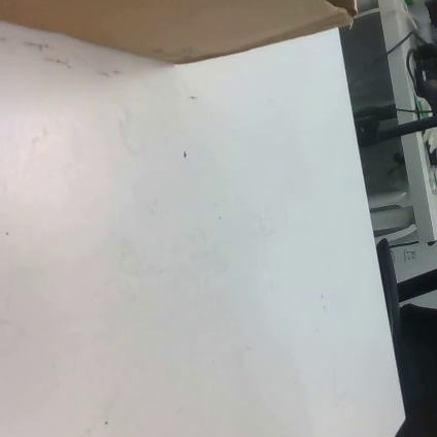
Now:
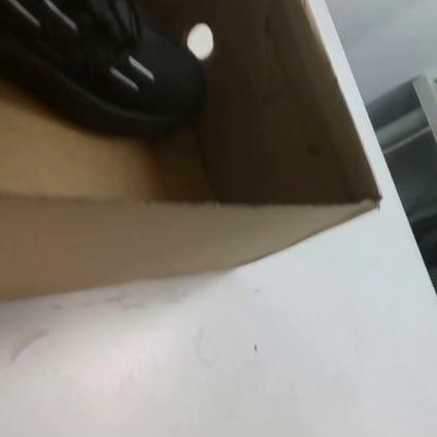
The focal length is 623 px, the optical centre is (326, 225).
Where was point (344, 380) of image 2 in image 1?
[266, 219]
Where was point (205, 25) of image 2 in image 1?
out of view
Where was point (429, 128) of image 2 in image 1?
[378, 9]
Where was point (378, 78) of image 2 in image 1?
out of view
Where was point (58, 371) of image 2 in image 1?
out of view
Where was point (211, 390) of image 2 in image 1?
[133, 182]
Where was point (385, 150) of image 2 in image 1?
hidden
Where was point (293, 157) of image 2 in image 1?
out of view
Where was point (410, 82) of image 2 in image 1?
out of view
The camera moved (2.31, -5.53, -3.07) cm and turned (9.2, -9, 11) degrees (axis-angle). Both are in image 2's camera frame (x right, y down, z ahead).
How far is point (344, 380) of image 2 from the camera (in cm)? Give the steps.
Same point in image 1: (266, 219)
Lens distortion: small
Corrected for the turn = (266, 219) rotated by (-9.2, 9, -11) degrees = (373, 322)
Disparity in y = 322 - 380 = -58 px
Pixels from centre = 322 - 225 = 97 px
Depth = (focal length · move down - pixels from centre · move ahead) / disparity = (623 · (-5.53) - 97 · (-3.07)) / (-58) = (-3445.19 - (-297.79)) / (-58) = -3147.4 / (-58) = 54.3 cm
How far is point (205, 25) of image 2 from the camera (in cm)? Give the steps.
Same point in image 1: out of view, so can't triangulate
Estimated depth ≈ 47.0 cm
